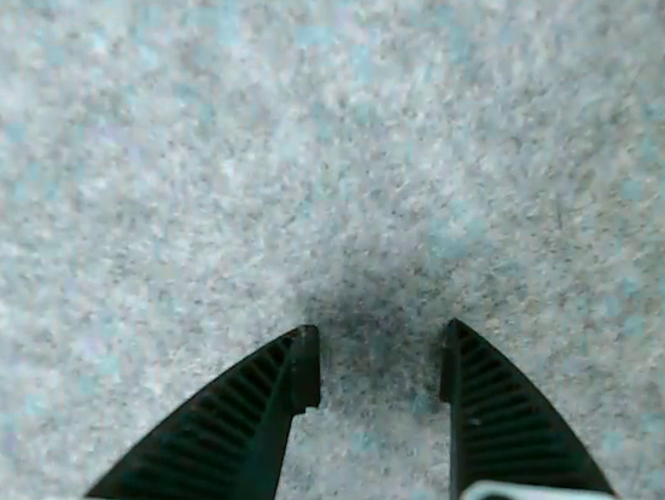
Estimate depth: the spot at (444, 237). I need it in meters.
0.113
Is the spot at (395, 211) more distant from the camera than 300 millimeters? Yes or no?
No.
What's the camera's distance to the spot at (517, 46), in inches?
4.0
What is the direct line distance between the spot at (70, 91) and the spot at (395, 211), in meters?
0.066
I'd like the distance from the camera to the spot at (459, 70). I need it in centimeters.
10.2
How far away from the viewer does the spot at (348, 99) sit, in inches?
4.1
